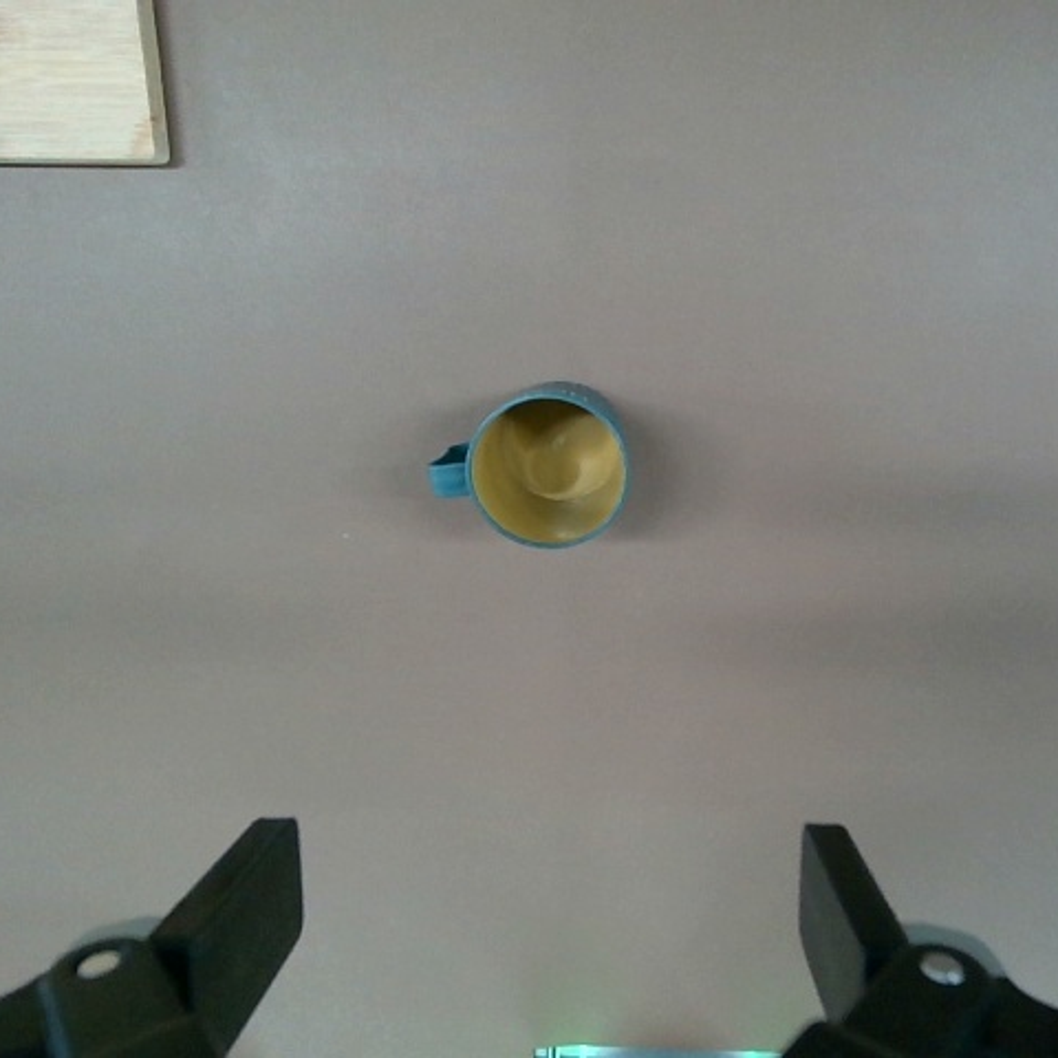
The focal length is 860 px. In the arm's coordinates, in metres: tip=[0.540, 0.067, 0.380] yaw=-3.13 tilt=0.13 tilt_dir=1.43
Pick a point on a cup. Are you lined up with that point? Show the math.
Cup: pixel (545, 468)
Spot straight below the gripper: (602, 494)
Error right in the image ≈ -0.036 m
Error up in the image ≈ 0.009 m
Image right, in the arm's axes = (cos(yaw), sin(yaw)) = (cos(-3.13), sin(-3.13)) = (-1.000, -0.012)
Image up, in the arm's axes = (-sin(yaw), cos(yaw)) = (0.012, -1.000)
Move = error right · image right + error up · image up = -0.036 · (-1.000, -0.012) + 0.009 · (0.012, -1.000) = (0.036, -0.009) m
Goal = tip + move = (0.540, 0.067) + (0.036, -0.009) = (0.576, 0.058) m
Distance to move = √(0.036² + (-0.009)²) = 0.037 m
Lined up (within 0.02 m)? 0.037 ≥ 0.02, so no
